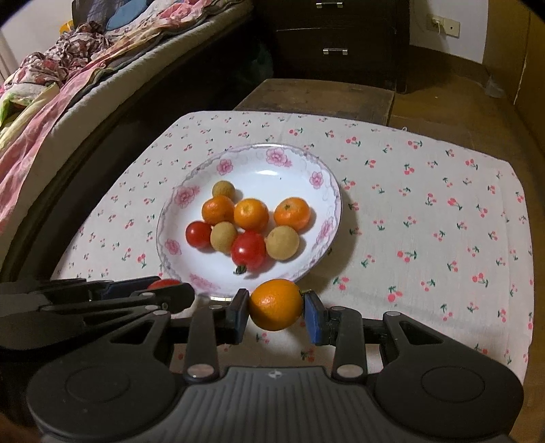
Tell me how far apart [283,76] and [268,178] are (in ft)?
2.857

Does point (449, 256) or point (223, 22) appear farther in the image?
point (223, 22)

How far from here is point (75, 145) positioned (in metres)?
0.317

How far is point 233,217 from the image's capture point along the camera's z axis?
0.247 metres

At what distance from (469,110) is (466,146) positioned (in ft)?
0.956

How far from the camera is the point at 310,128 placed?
0.324m

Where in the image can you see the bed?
(51, 89)

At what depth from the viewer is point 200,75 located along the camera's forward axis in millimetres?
562

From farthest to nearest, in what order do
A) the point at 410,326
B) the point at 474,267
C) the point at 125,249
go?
1. the point at 125,249
2. the point at 474,267
3. the point at 410,326

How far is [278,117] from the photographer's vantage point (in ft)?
1.161

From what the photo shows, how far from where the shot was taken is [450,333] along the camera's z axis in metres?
0.163

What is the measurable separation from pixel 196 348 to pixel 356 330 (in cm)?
5.2

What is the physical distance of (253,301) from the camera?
0.135 meters

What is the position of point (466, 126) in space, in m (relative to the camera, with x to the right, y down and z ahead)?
(0.703, -0.399, 0.661)

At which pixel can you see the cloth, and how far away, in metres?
[426,211], 0.227 metres

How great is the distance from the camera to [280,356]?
0.190 metres

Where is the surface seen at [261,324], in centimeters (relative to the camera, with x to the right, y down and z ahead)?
(-0.7, 4.8, 13.2)

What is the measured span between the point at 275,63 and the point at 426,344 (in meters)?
1.095

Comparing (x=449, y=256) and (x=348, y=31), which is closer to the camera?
(x=449, y=256)
